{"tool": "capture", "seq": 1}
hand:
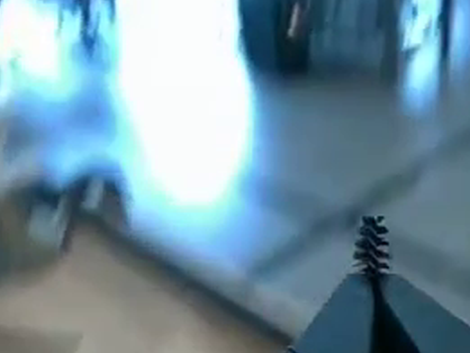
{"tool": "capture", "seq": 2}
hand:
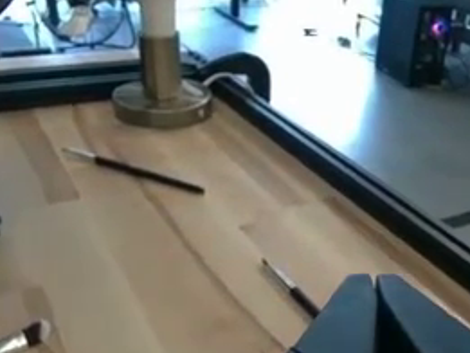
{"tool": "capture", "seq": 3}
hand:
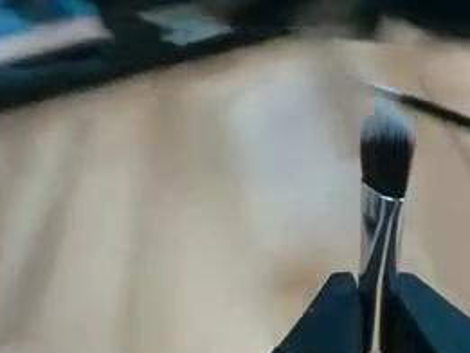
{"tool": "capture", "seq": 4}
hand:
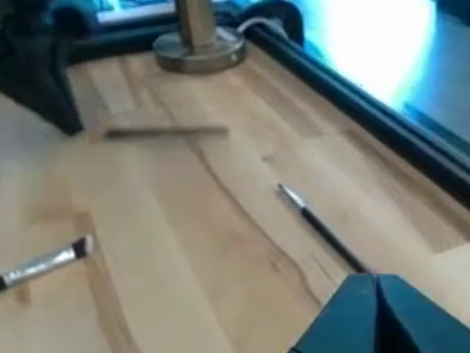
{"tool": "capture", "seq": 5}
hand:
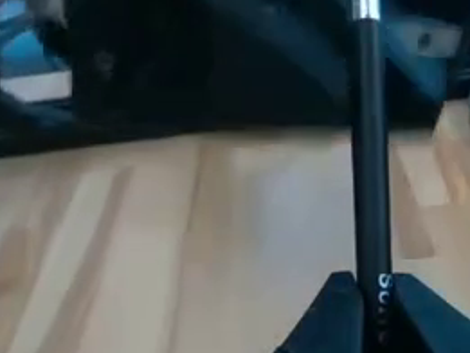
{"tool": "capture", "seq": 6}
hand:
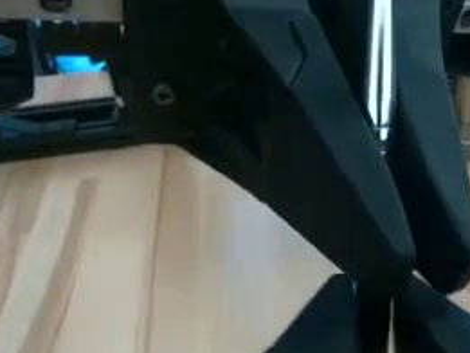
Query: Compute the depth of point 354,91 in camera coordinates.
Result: about 0.11 m
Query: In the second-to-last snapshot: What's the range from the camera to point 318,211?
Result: about 0.42 m
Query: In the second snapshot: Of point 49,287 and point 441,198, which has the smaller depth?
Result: point 49,287
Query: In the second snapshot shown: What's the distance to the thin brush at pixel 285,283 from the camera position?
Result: about 0.36 m
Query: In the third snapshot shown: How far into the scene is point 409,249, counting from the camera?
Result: about 0.30 m
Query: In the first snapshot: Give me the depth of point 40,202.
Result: about 0.70 m
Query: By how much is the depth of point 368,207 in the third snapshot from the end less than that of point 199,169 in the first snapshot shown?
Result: 2.33 m
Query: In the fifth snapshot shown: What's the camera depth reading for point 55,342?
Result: about 0.36 m
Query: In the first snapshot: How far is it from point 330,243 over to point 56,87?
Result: about 2.68 m
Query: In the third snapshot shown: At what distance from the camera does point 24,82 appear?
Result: about 0.58 m
